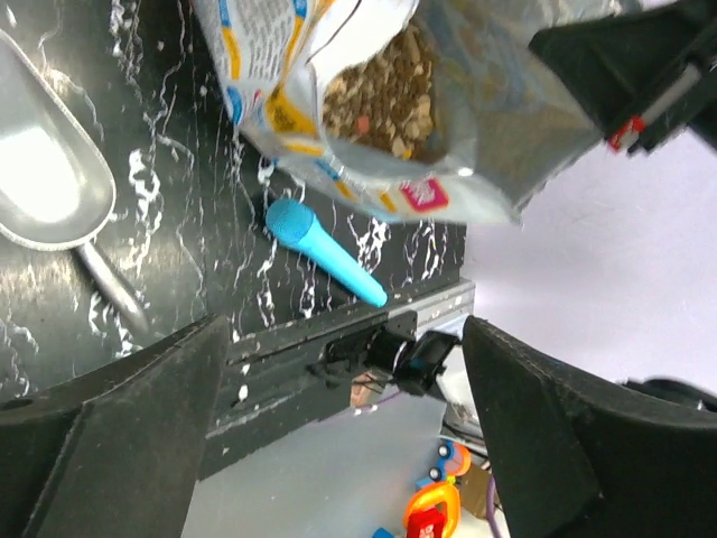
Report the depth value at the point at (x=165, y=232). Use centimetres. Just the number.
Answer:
40
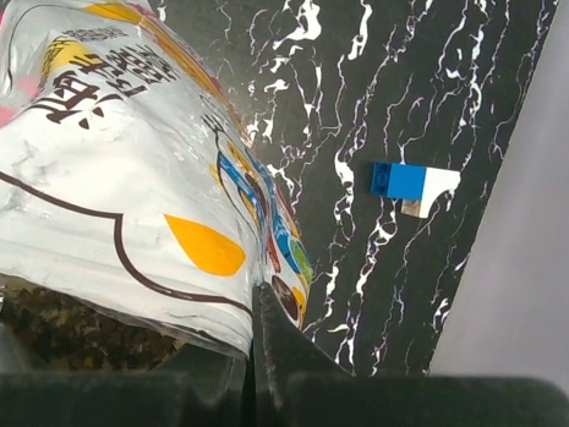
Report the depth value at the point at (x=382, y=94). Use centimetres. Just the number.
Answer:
47
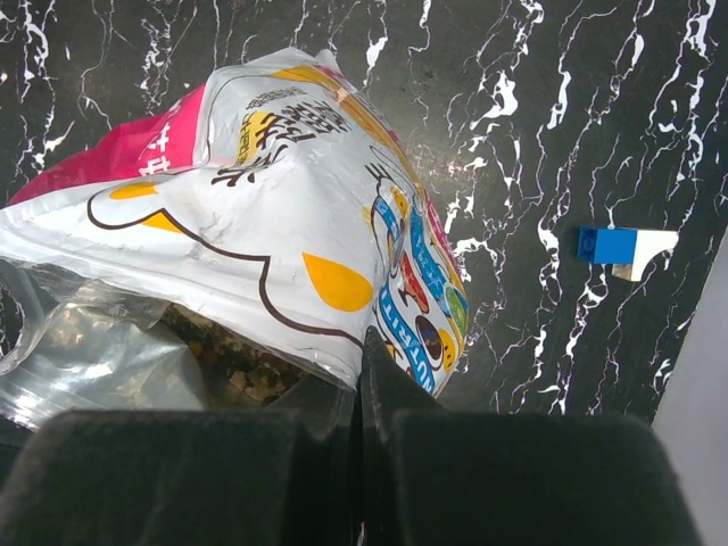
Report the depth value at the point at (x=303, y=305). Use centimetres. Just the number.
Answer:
11
